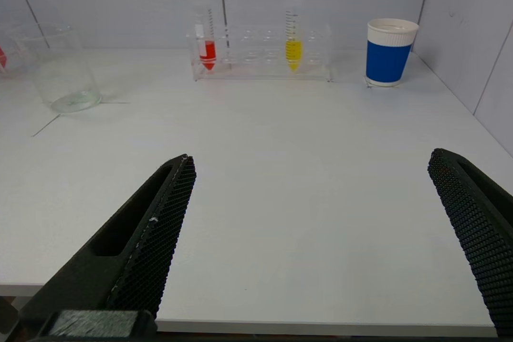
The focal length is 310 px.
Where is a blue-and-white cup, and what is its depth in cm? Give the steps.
Position in the image: (392, 32)
Edges: (390, 86), (393, 18)
Size in pixels = sqrt((393 - 390)^2 + (86 - 18)^2) = 68 px
Actual size: about 10.9 cm
Depth = focal length * actual size / size in pixels = 310 * 10.9 / 68 = 49.7 cm
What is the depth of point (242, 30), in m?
0.652
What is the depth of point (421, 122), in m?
0.428
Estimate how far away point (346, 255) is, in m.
0.256
